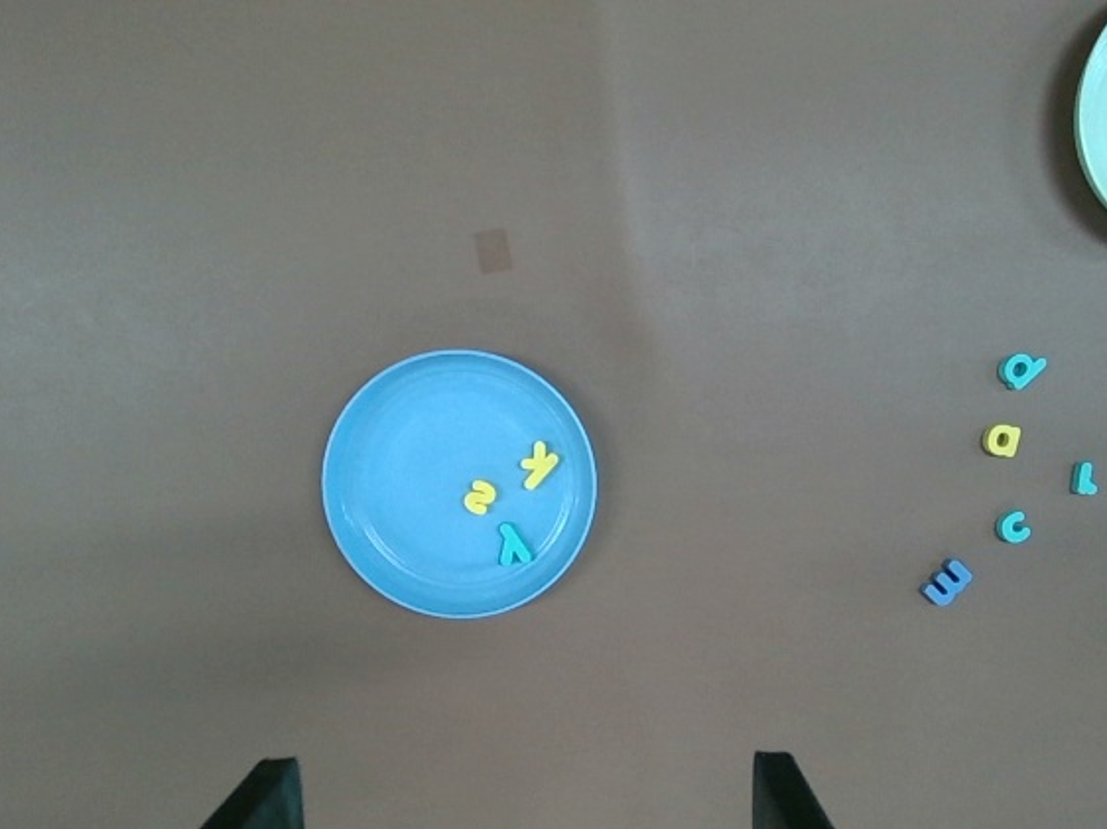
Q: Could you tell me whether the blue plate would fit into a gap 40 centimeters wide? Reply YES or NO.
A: YES
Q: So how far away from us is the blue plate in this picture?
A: ~57.2 centimeters
